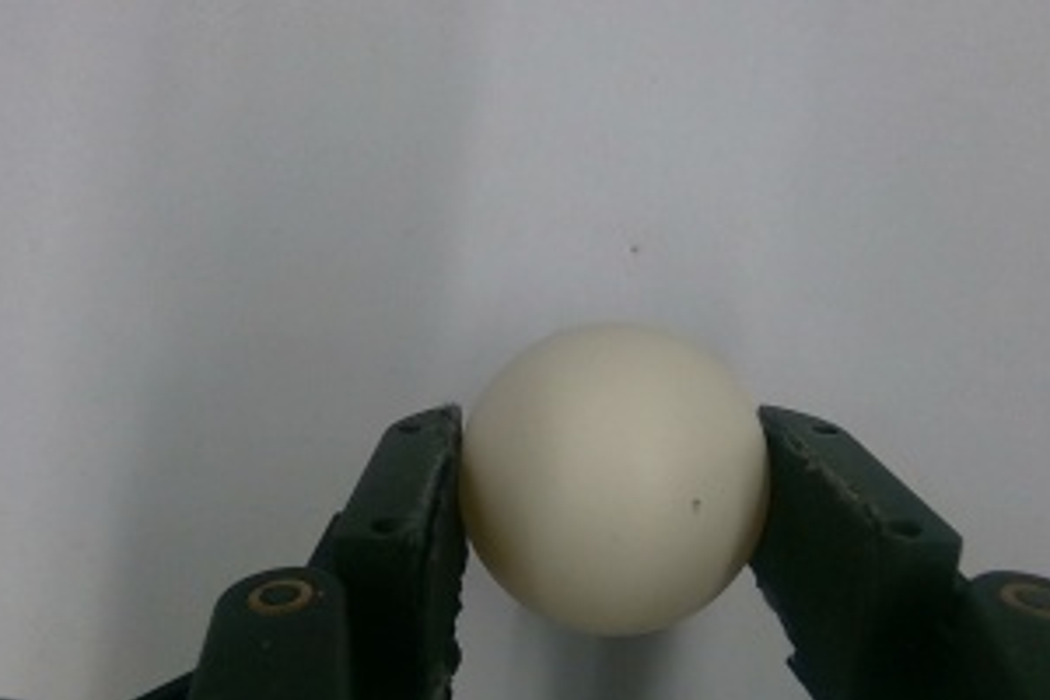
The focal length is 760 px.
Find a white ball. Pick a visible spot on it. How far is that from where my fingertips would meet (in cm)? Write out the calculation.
Where the fingertips would meet: at (607, 470), depth ≈ 11.4 cm
White ball: at (610, 449), depth ≈ 7.3 cm
Ahead = object depth - fingertip depth = 7.3 - 11.4 = -4.1 cm
Right of the fingertips ≈ -0.3 cm
Down from the fingertips ≈ -0.5 cm
Straight-line distance = √(ahead² + right² + down²) = √((-4.1)² + (-0.3)² + (-0.5)²) = 4.1 cm
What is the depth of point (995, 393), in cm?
13.1
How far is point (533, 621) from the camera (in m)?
0.138
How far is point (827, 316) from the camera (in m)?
0.134
